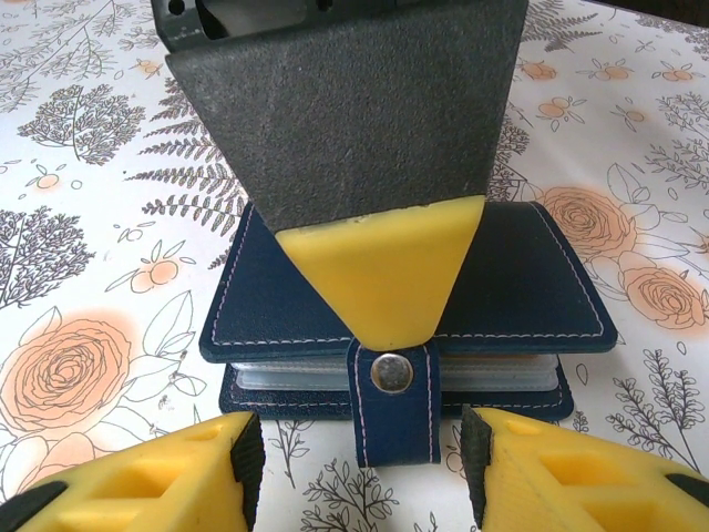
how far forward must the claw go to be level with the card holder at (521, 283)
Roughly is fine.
Approximately 0.03 m.
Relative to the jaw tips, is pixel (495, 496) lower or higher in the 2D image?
In the 2D image, pixel (495, 496) appears lower than the jaw tips.
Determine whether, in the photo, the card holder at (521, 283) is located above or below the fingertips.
The card holder at (521, 283) appears above the fingertips in the photo.
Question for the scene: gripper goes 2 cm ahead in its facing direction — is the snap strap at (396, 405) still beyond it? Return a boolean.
false
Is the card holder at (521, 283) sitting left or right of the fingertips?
Looks like right.
